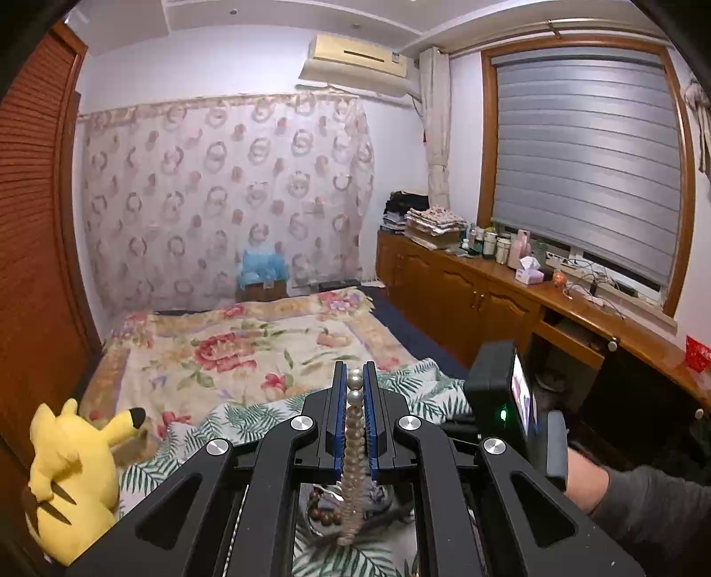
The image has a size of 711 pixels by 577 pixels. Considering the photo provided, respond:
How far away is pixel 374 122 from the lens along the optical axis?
1907 mm

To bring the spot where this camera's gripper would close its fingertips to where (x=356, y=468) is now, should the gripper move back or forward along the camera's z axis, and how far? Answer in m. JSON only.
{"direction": "back", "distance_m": 0.022}

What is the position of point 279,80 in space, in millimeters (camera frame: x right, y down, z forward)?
(-557, -1641, 1467)

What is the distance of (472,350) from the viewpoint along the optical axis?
5.070ft

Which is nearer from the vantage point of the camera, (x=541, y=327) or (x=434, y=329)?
(x=541, y=327)

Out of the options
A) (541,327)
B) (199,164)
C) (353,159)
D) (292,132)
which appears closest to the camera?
(541,327)

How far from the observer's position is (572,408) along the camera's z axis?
117.2 cm

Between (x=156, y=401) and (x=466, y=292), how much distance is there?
5.321ft

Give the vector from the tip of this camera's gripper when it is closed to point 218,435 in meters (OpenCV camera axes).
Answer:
(-0.353, 0.309, 0.453)

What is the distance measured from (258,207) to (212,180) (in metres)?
0.407

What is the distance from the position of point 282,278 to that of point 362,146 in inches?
48.63

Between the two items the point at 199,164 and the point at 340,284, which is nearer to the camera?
the point at 199,164

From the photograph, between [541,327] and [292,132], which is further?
[292,132]

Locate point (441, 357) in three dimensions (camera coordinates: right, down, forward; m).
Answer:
(0.357, 0.229, 1.071)

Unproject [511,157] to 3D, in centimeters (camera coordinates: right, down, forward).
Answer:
(109.8, -101.8, 148.8)

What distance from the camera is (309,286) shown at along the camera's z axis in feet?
7.184

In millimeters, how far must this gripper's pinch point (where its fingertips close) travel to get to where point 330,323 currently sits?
1167

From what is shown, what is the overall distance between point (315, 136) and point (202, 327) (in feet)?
5.128

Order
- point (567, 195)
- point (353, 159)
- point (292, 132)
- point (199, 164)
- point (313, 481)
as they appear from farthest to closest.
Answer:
point (353, 159) → point (292, 132) → point (199, 164) → point (567, 195) → point (313, 481)

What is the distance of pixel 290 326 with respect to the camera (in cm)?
124.2

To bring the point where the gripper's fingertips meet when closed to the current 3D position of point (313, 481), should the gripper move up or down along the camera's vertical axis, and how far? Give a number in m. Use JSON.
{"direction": "down", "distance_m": 0.017}

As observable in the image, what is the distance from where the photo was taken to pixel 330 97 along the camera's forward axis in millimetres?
1669

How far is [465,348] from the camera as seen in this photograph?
5.254 ft

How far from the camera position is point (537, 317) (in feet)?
3.664

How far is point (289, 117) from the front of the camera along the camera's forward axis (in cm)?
163.4

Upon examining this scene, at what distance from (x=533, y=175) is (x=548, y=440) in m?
1.866

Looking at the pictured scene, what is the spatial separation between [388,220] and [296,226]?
78.3 cm
